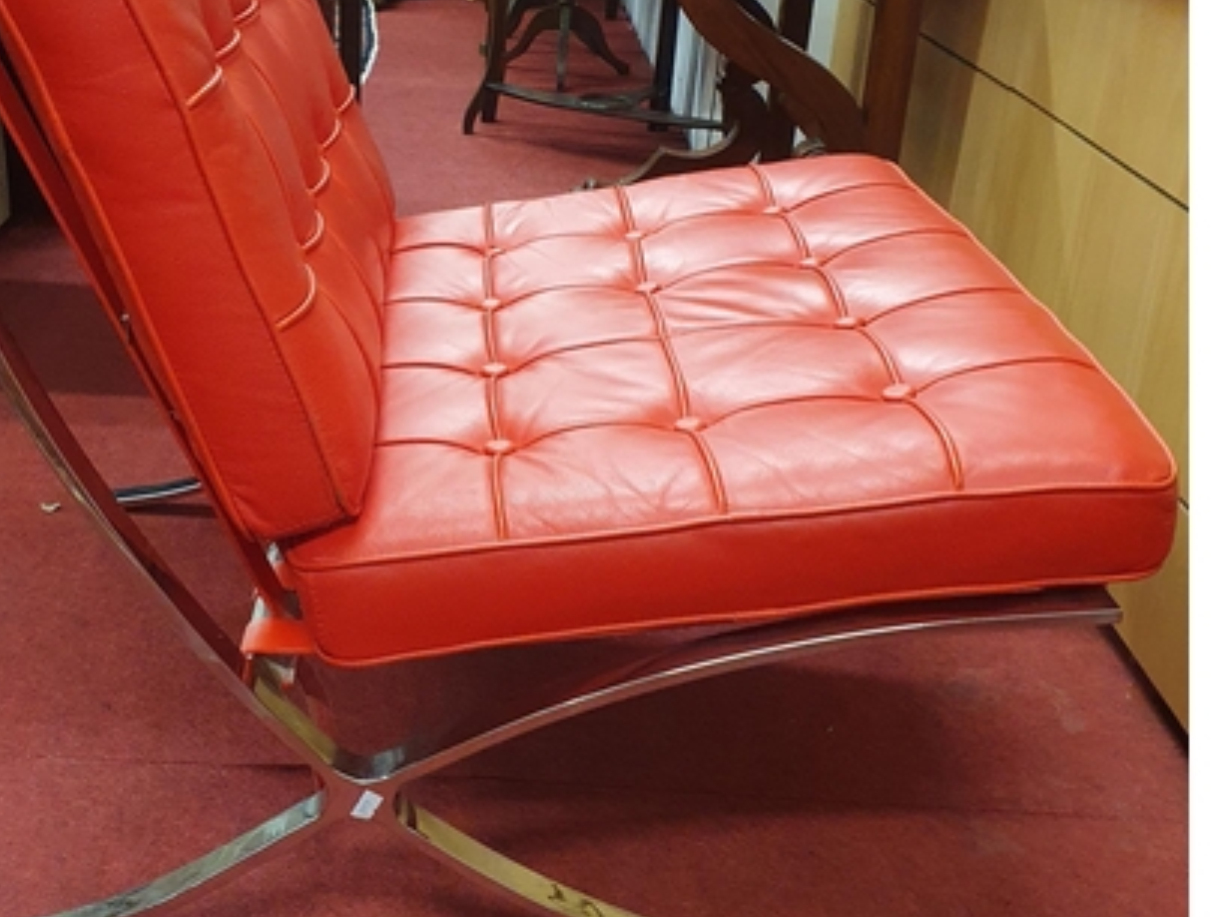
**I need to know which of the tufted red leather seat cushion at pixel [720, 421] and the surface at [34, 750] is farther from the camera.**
The surface at [34, 750]

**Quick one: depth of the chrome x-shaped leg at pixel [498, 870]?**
~137.6 cm

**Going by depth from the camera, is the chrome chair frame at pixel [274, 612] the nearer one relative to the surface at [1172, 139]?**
Yes

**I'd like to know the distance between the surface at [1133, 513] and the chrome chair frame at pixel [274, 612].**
~48.8 cm

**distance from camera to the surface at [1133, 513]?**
~124.6 cm

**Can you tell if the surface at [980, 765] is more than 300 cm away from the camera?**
No

